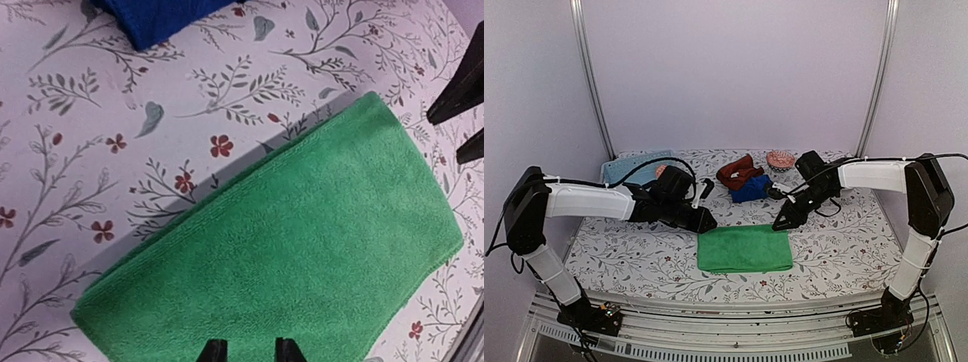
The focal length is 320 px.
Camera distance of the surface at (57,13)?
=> about 0.192m
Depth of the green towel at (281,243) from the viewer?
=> about 0.190m
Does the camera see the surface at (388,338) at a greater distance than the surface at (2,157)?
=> yep
